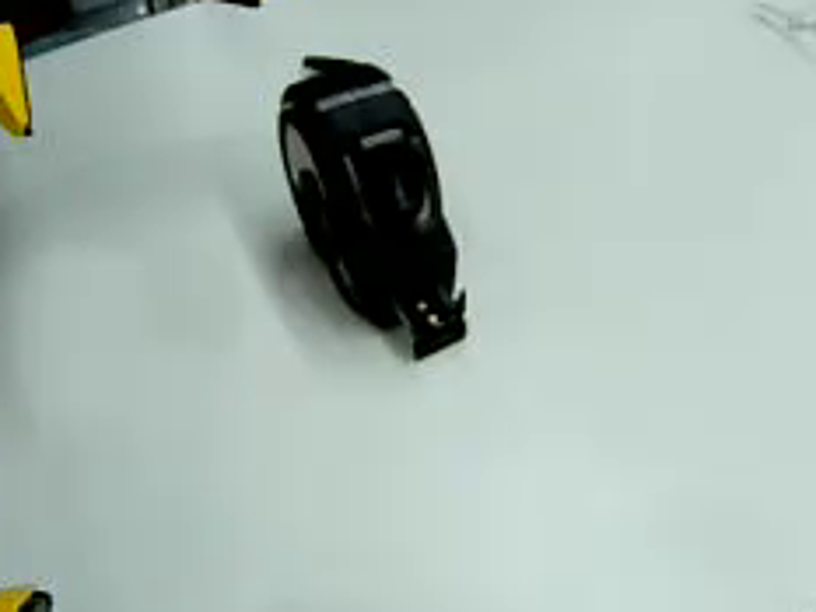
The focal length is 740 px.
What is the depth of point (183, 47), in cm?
51.5
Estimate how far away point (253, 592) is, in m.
0.205
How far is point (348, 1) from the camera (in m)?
0.552
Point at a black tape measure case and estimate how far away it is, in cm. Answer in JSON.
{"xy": [358, 152], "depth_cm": 25.9}
